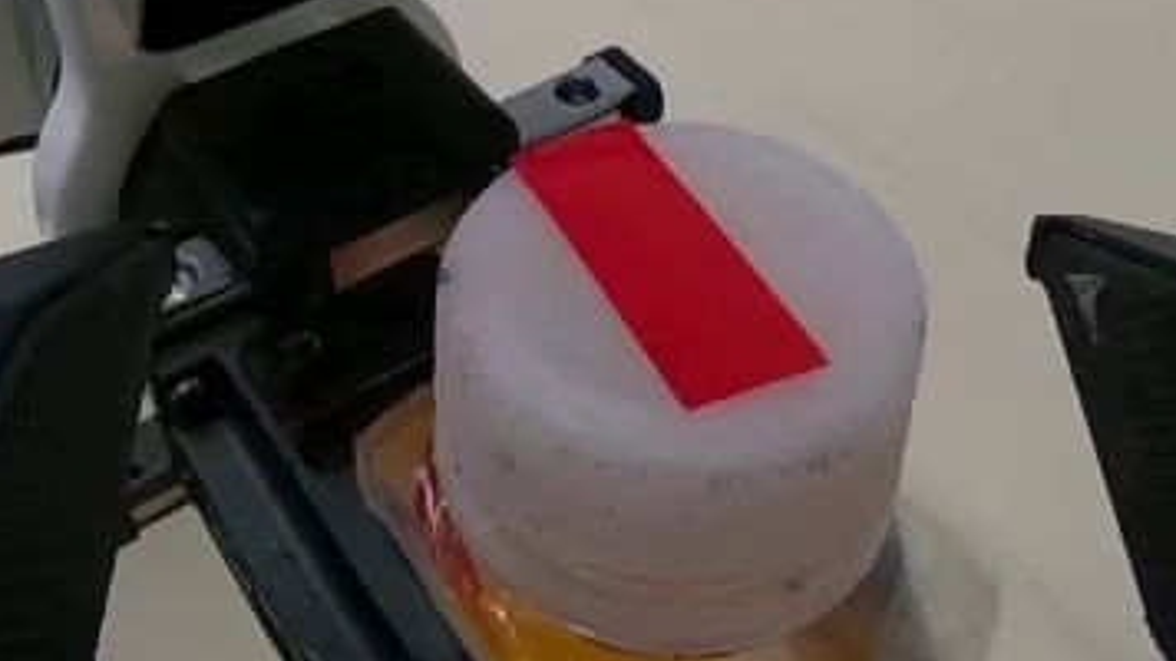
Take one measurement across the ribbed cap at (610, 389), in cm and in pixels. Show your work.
Actual span: about 3.7 cm
Opposite edges: (437, 389), (916, 389)
Span in pixels = 916 - 437 = 479 px
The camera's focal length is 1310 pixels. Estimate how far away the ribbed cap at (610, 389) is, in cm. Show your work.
Distance from the camera = focal length * actual span / span in pixels = 1310 * 3.7 / 479 = 10.1 cm
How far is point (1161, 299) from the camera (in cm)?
8.6
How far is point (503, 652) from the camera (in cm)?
11.4
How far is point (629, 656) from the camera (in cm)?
10.6
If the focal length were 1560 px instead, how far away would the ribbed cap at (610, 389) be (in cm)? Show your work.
Distance from the camera = focal length * actual span / span in pixels = 1560 * 3.7 / 479 = 12.1 cm
